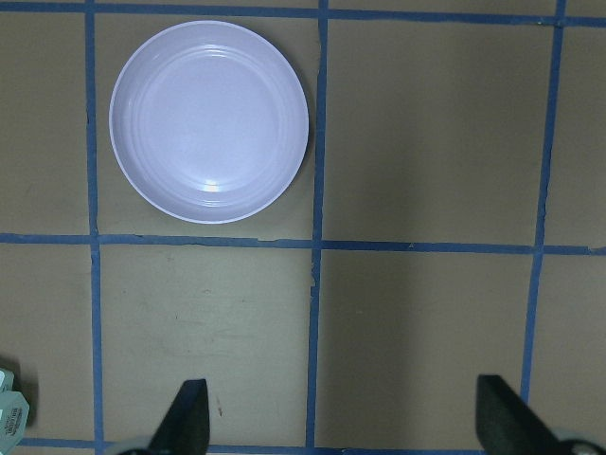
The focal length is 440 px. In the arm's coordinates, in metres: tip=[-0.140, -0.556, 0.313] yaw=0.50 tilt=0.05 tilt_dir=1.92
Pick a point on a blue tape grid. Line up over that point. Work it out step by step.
Blue tape grid: pixel (320, 245)
Spot straight below the gripper: (317, 263)
Error right in the picture ≈ 0.004 m
Error up in the picture ≈ 0.020 m
Picture right, in the arm's axes = (cos(yaw), sin(yaw)) = (cos(0.50), sin(0.50)) = (0.878, 0.479)
Picture up, in the arm's axes = (-sin(yaw), cos(yaw)) = (-0.479, 0.878)
Move = error right × picture right + error up × picture up = 0.004 × (0.878, 0.479) + 0.020 × (-0.479, 0.878) = (-0.006, 0.019) m
Goal = tip + move = (-0.140, -0.556) + (-0.006, 0.019) = (-0.146, -0.537) m
Distance to move = √((-0.006)² + 0.019²) = 0.01992 m
Already lined up (within 0.02 m)? 0.01992 < 0.02, so yes
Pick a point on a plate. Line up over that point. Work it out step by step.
Plate: pixel (209, 118)
Spot straight below the gripper: (317, 263)
Error right in the picture ≈ -0.111 m
Error up in the picture ≈ 0.158 m
Picture right, in the arm's axes = (cos(yaw), sin(yaw)) = (cos(0.50), sin(0.50)) = (0.878, 0.479)
Picture up, in the arm's axes = (-sin(yaw), cos(yaw)) = (-0.479, 0.878)
Move = error right × picture right + error up × picture up = -0.111 × (0.878, 0.479) + 0.158 × (-0.479, 0.878) = (-0.173, 0.086) m
Goal = tip + move = (-0.140, -0.556) + (-0.173, 0.086) = (-0.313, -0.470) m
Distance to move = √((-0.173)² + 0.086²) = 0.193 m
Already lined up (within 0.02 m)? 0.193 ≥ 0.02, so no
